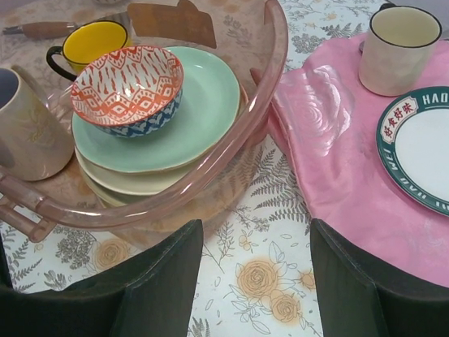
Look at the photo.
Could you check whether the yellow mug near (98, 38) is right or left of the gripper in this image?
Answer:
left
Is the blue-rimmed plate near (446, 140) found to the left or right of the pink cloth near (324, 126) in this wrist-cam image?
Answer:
right
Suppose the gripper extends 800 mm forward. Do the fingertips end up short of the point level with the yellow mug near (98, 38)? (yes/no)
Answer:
no
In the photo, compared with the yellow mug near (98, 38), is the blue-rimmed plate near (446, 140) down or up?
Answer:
down
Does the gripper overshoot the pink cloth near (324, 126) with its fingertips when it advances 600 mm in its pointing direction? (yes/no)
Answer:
yes
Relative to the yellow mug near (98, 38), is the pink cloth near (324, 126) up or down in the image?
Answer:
down
